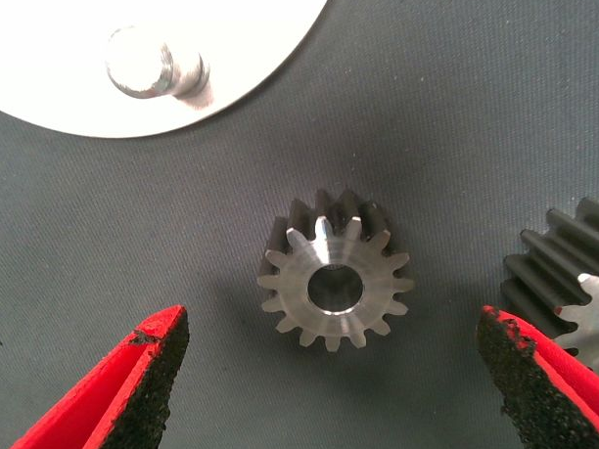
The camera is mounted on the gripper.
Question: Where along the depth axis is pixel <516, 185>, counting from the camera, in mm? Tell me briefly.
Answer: Pixel <516, 185> is at a depth of 119 millimeters.

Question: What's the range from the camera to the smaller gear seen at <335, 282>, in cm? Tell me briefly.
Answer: The smaller gear seen at <335, 282> is at a depth of 11.0 centimeters.

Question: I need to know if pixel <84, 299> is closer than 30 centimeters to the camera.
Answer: Yes

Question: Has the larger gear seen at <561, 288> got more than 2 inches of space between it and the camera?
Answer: Yes

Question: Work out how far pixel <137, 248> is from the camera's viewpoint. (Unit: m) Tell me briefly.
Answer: The distance between the lens and pixel <137, 248> is 0.127 meters.

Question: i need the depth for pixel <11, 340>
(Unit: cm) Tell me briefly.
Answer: The camera sees pixel <11, 340> at a depth of 14.3 centimeters.

